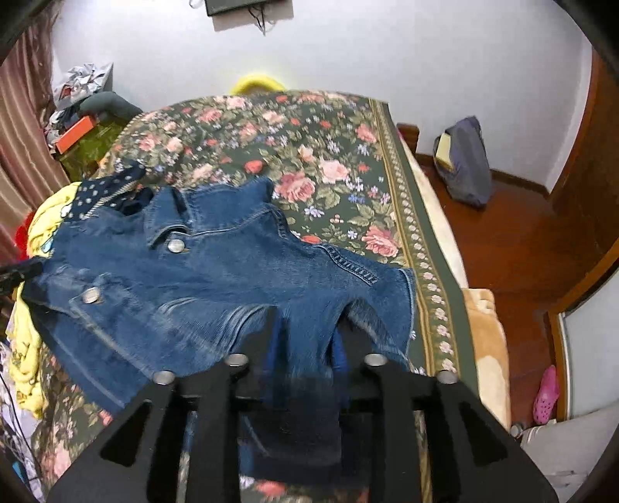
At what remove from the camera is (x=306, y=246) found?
9.59 inches

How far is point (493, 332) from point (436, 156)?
43.52 inches

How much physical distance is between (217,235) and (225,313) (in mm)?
128

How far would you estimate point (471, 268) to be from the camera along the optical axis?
837mm

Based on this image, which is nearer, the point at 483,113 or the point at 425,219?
the point at 425,219

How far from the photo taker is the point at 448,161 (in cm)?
97.6

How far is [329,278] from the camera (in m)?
0.22

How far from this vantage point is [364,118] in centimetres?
46.5

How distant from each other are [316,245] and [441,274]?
15.5 cm

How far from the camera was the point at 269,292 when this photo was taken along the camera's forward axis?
21.0cm

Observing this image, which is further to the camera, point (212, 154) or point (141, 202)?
point (212, 154)

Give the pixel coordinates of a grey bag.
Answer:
[464, 166]

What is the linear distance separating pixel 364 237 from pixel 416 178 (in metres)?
0.21

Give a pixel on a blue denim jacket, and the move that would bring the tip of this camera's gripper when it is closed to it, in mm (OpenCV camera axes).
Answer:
[217, 271], offset (-85, -21, 97)

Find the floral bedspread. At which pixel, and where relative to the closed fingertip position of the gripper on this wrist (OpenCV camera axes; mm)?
(329, 163), offset (47, -199, 267)

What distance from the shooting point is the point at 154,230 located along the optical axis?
0.817 ft

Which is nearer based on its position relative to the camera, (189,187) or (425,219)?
(425,219)

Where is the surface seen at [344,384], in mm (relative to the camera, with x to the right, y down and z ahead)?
(14, 44, 72)

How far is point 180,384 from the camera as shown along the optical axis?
0.07 m

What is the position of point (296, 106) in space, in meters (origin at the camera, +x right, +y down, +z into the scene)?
(-0.011, -0.323, 0.444)
